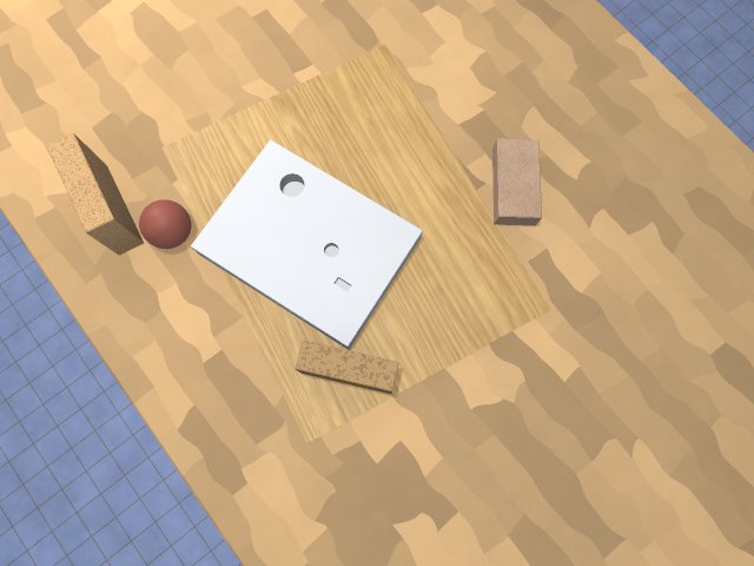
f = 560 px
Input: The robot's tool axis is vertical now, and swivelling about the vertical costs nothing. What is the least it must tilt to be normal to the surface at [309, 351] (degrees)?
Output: 0°.
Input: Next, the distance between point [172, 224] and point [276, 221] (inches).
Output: 3.4 inches.
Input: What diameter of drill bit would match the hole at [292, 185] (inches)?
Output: 0.9 inches.
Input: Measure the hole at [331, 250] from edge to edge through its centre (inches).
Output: 0.5 inches.
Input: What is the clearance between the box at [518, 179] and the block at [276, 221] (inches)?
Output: 2.7 inches.
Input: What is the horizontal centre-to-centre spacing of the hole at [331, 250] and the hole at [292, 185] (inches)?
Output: 2.7 inches.
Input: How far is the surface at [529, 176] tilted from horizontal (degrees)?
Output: 0°.
